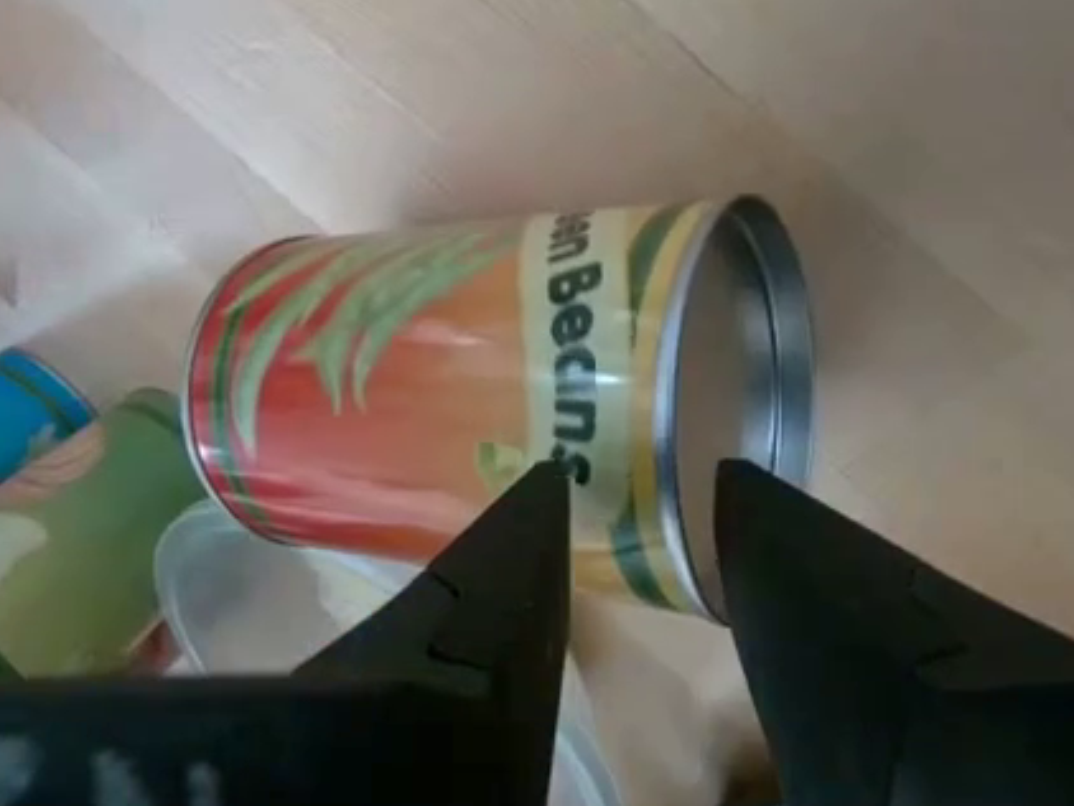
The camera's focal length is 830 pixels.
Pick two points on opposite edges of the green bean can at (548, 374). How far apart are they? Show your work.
True span ≈ 11.2 cm
Edges: (202, 311), (810, 423)
Span in the image = √((810 - 202)² + (423 - 311)²) = 618 px
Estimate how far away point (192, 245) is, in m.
0.229
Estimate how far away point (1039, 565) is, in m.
0.158
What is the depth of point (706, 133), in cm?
14.4
